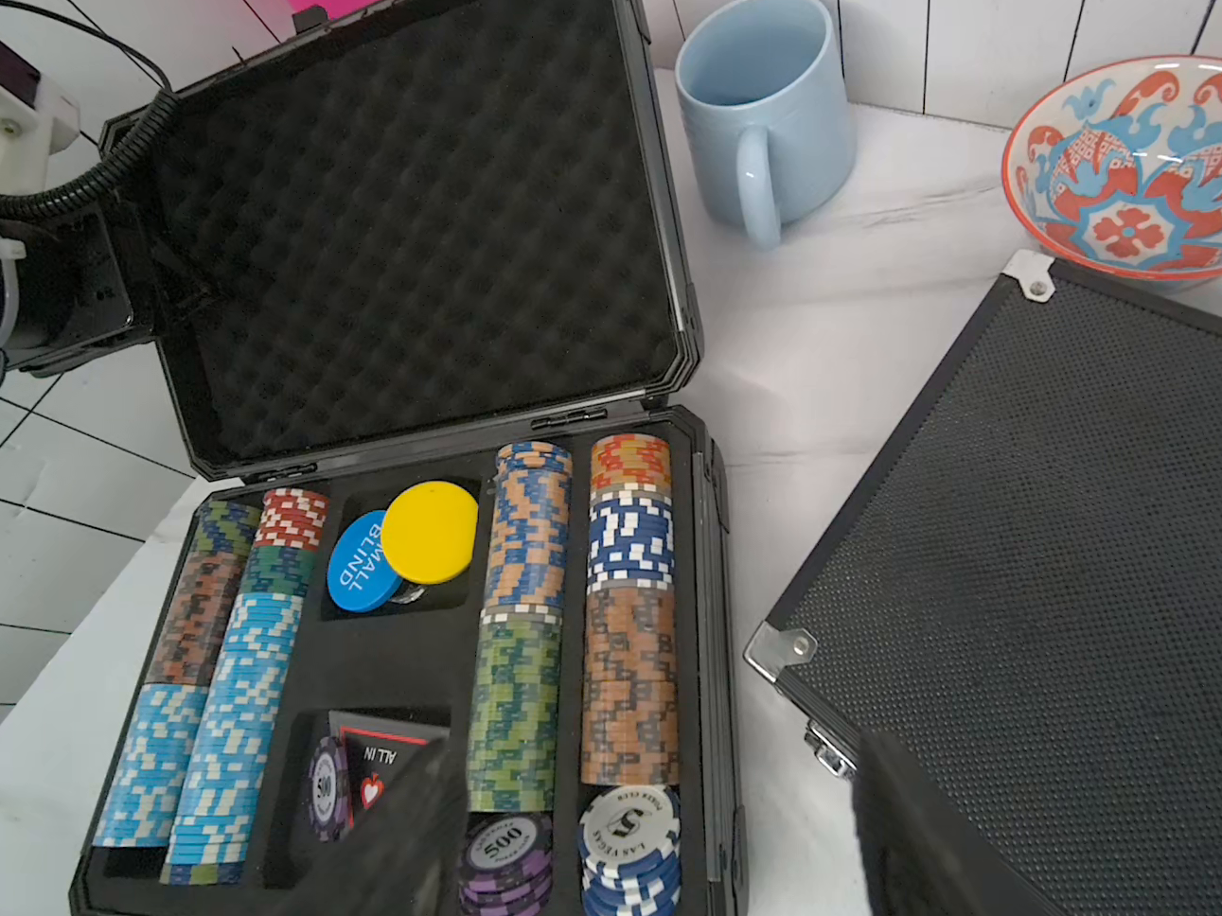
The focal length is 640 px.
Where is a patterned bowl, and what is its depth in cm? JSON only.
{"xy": [1174, 167], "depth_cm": 31.6}
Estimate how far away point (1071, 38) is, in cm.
33.3
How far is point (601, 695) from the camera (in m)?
0.255
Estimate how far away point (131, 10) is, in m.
0.405
